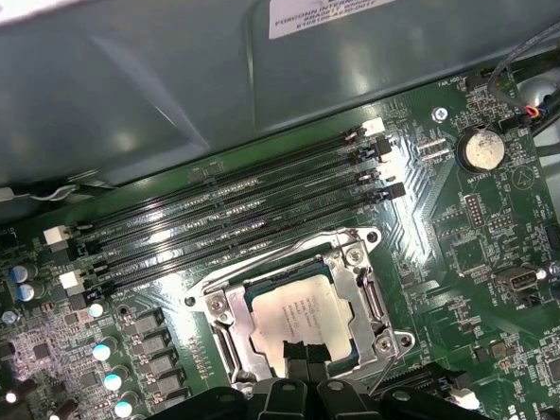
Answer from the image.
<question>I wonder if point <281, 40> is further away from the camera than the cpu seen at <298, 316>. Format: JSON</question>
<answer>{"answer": false}</answer>
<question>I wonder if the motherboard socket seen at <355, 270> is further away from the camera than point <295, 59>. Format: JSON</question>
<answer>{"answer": true}</answer>
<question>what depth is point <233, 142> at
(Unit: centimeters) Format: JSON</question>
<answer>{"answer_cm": 17.7}</answer>
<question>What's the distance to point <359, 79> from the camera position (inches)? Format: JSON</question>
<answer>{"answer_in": 5.6}</answer>
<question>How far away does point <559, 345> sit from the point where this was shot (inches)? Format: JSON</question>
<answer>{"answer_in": 7.7}</answer>
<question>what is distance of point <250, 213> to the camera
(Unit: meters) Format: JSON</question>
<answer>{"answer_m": 0.183}</answer>
